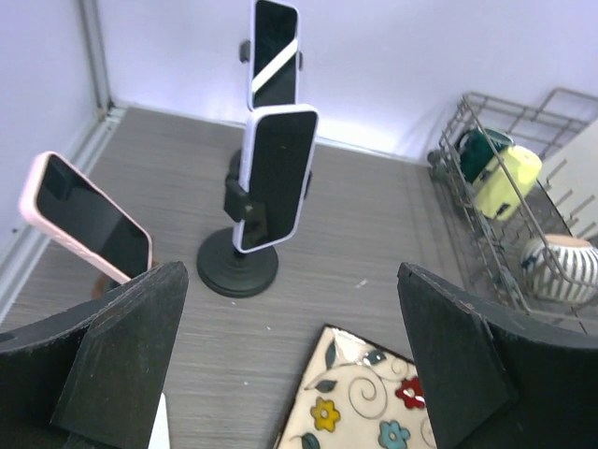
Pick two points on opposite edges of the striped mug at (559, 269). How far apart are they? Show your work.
Physical span ≈ 9.3 cm
Endpoints: (559, 235), (559, 301)
Span in the image = 301 - 235 = 66 px
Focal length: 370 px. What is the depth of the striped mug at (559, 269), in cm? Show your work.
Depth = focal length × physical span / span in the image = 370 × 9.3 / 66 = 52.1 cm
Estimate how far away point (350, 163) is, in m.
0.729
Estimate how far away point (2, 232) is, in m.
0.485
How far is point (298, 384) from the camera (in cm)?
41.5
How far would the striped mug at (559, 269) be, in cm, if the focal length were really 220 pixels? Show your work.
Depth = focal length × physical span / span in the image = 220 × 9.3 / 66 = 31.0 cm
